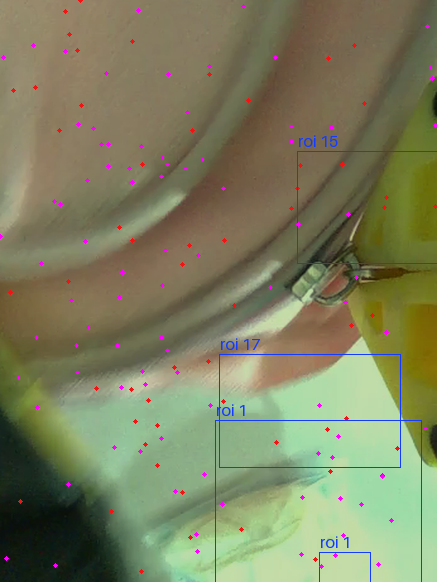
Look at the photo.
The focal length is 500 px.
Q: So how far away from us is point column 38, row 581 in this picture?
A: 0.061 m
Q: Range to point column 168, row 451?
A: 0.219 m
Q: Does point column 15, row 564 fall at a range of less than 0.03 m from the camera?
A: No
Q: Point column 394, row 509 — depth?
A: 0.241 m
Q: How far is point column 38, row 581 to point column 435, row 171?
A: 0.075 m
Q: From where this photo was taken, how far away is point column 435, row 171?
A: 0.070 m
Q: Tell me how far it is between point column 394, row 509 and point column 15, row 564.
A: 0.221 m
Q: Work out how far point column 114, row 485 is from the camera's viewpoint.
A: 0.220 m
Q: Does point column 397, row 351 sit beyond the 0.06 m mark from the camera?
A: Yes
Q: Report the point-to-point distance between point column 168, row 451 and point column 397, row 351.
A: 0.165 m
